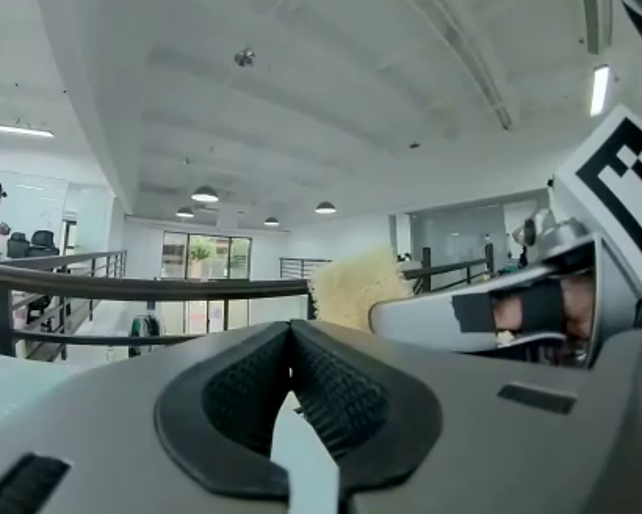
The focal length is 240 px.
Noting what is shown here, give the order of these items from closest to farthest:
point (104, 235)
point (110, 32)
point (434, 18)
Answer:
1. point (110, 32)
2. point (434, 18)
3. point (104, 235)

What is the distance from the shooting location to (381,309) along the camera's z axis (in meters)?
0.144

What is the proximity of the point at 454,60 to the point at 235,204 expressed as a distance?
581.8 cm

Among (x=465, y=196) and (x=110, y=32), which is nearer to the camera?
(x=110, y=32)

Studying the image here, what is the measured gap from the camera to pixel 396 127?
3.961 metres

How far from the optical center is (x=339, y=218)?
6.235 m

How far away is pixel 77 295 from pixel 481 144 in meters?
5.995

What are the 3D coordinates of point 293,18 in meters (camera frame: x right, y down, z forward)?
(-0.209, -2.480, 1.667)

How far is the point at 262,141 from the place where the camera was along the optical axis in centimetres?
410.8

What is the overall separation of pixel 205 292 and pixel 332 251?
214.01 inches

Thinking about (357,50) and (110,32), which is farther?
(357,50)

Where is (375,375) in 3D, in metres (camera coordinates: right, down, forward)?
(0.017, 0.038, 0.073)

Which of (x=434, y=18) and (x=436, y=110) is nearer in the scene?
(x=434, y=18)

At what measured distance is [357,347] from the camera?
0.295ft

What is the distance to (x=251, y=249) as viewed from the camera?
6332 mm

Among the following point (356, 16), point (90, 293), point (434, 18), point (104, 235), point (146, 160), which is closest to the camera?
point (90, 293)

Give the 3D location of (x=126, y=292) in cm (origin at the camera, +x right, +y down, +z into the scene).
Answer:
(-70.9, 16.2, 70.5)

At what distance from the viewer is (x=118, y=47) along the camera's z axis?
94.2 cm

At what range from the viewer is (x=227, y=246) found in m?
6.070

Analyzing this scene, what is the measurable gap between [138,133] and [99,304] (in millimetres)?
2947

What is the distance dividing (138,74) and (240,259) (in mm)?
5036

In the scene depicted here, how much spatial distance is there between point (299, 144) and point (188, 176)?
2.907 meters

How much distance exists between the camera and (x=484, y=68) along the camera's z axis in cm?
200.5
